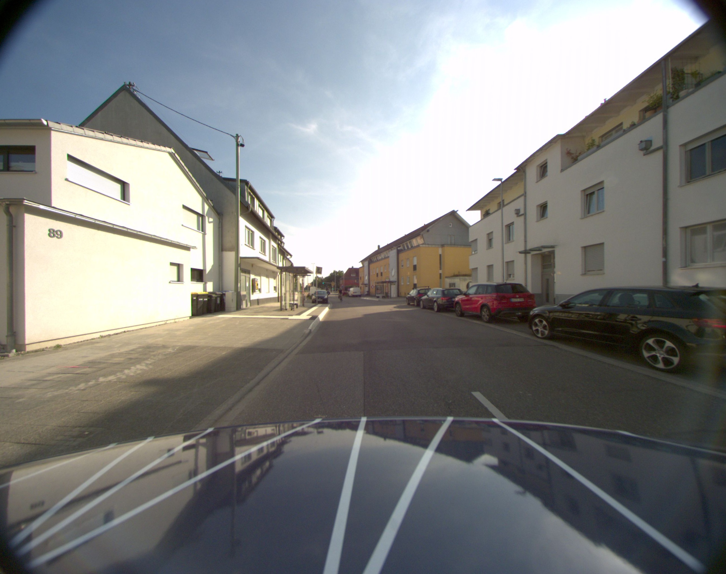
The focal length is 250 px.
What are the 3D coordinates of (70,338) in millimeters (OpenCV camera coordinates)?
(-7160, 1185, 6203)

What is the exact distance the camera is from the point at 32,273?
5482mm

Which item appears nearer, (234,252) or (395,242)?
(234,252)

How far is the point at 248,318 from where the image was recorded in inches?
476

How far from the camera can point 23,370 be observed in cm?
480

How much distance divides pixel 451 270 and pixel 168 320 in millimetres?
34031

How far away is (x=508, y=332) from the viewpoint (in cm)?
842

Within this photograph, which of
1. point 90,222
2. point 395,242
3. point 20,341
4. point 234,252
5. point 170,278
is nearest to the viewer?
point 20,341

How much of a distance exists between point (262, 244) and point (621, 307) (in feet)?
71.6

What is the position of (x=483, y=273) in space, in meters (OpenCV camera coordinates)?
(10.70, -1.45, 22.96)

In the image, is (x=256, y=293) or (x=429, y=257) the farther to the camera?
(x=429, y=257)

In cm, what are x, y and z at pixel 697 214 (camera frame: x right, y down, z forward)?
(1047, -235, 802)

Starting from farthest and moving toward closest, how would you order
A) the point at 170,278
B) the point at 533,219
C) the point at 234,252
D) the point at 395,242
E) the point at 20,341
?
1. the point at 395,242
2. the point at 533,219
3. the point at 234,252
4. the point at 170,278
5. the point at 20,341

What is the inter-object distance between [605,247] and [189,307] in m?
18.2

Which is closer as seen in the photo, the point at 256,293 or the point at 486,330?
the point at 486,330

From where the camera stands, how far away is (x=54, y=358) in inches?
220

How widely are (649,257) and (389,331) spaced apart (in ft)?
32.7

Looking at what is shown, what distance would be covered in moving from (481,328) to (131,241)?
11988 mm

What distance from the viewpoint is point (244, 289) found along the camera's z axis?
16515 millimetres

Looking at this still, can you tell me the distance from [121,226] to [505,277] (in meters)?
21.6

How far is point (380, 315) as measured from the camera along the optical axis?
1416cm

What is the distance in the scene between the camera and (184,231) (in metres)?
11.7

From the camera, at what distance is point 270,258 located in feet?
77.2
